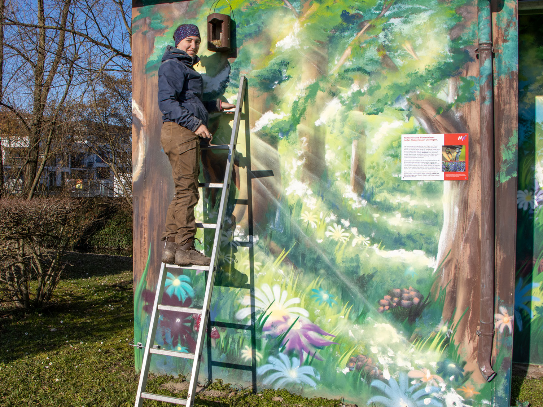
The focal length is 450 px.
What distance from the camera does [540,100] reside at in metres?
4.78

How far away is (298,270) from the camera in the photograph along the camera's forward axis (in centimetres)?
406

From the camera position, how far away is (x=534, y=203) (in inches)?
191

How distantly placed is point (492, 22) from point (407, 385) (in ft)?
10.0

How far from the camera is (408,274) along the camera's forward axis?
389 cm

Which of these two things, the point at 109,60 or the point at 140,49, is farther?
the point at 109,60

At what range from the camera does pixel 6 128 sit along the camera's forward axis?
46.2 feet

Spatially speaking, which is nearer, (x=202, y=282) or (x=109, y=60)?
(x=202, y=282)

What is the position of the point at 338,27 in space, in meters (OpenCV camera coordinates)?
(0.57, -1.53, 3.95)

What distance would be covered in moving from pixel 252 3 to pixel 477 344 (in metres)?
3.50

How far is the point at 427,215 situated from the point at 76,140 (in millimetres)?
11028

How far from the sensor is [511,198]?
3.73m

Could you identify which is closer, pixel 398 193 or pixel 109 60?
pixel 398 193

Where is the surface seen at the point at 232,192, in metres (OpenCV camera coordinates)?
(-0.37, -0.10, 4.16)

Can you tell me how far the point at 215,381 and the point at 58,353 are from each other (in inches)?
77.4

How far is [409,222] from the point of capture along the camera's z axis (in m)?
3.88

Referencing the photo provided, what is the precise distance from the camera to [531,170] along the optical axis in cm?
484

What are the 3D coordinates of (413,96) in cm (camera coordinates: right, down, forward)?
(118, -90, 386)

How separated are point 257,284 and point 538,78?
3.54 meters

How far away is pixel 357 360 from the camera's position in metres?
3.97

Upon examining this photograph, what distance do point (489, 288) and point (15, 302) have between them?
590 cm
